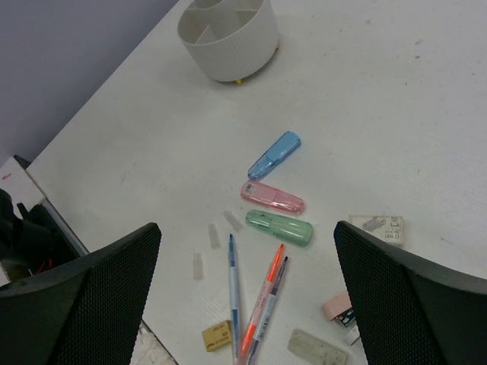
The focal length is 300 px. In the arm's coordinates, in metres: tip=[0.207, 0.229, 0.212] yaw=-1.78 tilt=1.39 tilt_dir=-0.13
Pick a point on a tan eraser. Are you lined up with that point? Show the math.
Tan eraser: at (217, 336)
Going straight down, the gripper lands at: (319, 289)
Error right in the image ≈ -0.113 m
Error up in the image ≈ -0.044 m
Image right, in the arm's axes = (cos(yaw), sin(yaw)) = (cos(-1.78), sin(-1.78)) = (-0.208, -0.978)
Image up, in the arm's axes = (-sin(yaw), cos(yaw)) = (0.978, -0.208)
Move = error right × image right + error up × image up = -0.113 × (-0.208, -0.978) + (-0.044) × (0.978, -0.208) = (-0.020, 0.120) m
Target = tip + move = (0.207, 0.229) + (-0.020, 0.120) = (0.187, 0.349) m
Length of the move = √((-0.020)² + 0.120²) = 0.122 m
Lined up (within 0.02 m)? 0.122 ≥ 0.02, so no
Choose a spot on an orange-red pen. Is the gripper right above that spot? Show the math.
Orange-red pen: at (260, 303)
Going straight down, the gripper lands at: (319, 289)
Error right in the image ≈ -0.065 m
Error up in the image ≈ -0.013 m
Image right, in the arm's axes = (cos(yaw), sin(yaw)) = (cos(-1.78), sin(-1.78)) = (-0.208, -0.978)
Image up, in the arm's axes = (-sin(yaw), cos(yaw)) = (0.978, -0.208)
Move = error right × image right + error up × image up = -0.065 × (-0.208, -0.978) + (-0.013) × (0.978, -0.208) = (0.001, 0.066) m
Target = tip + move = (0.207, 0.229) + (0.001, 0.066) = (0.208, 0.295) m
Length of the move = √(0.001² + 0.066²) = 0.066 m
Lined up (within 0.02 m)? 0.066 ≥ 0.02, so no
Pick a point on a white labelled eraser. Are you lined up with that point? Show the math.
White labelled eraser: at (376, 228)
Going straight down, the gripper lands at: (319, 289)
Error right in the image ≈ 0.066 m
Error up in the image ≈ 0.054 m
Image right, in the arm's axes = (cos(yaw), sin(yaw)) = (cos(-1.78), sin(-1.78)) = (-0.208, -0.978)
Image up, in the arm's axes = (-sin(yaw), cos(yaw)) = (0.978, -0.208)
Move = error right × image right + error up × image up = 0.066 × (-0.208, -0.978) + 0.054 × (0.978, -0.208) = (0.039, -0.076) m
Target = tip + move = (0.207, 0.229) + (0.039, -0.076) = (0.246, 0.153) m
Length of the move = √(0.039² + (-0.076)²) = 0.085 m
Lined up (within 0.02 m)? 0.085 ≥ 0.02, so no
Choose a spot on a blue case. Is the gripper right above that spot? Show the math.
Blue case: at (274, 154)
Going straight down, the gripper lands at: (319, 289)
Error right in the image ≈ -0.039 m
Error up in the image ≈ 0.172 m
Image right, in the arm's axes = (cos(yaw), sin(yaw)) = (cos(-1.78), sin(-1.78)) = (-0.208, -0.978)
Image up, in the arm's axes = (-sin(yaw), cos(yaw)) = (0.978, -0.208)
Move = error right × image right + error up × image up = -0.039 × (-0.208, -0.978) + 0.172 × (0.978, -0.208) = (0.176, 0.002) m
Target = tip + move = (0.207, 0.229) + (0.176, 0.002) = (0.383, 0.231) m
Length of the move = √(0.176² + 0.002²) = 0.176 m
Lined up (within 0.02 m)? 0.176 ≥ 0.02, so no
